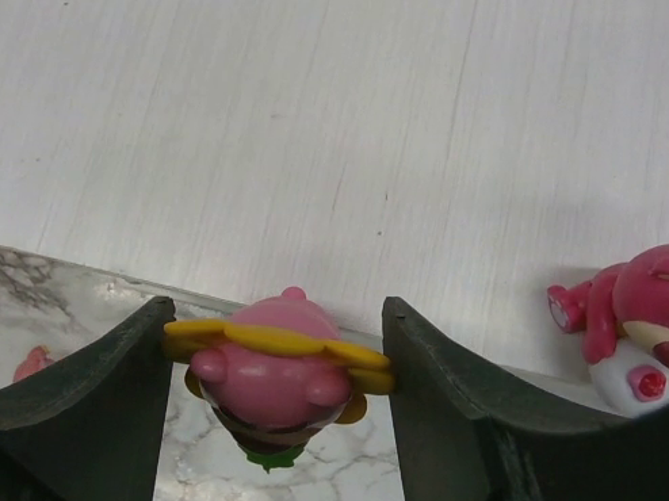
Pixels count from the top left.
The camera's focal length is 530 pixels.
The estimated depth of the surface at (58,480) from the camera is 70 millimeters.
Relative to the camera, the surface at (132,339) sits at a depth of 106 millimeters.
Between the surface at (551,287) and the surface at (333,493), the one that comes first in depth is the surface at (551,287).
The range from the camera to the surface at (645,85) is 194 millimeters.
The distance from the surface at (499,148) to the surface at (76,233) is 155 millimeters.
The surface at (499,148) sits 191 millimeters from the camera.
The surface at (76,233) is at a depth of 188 millimeters.
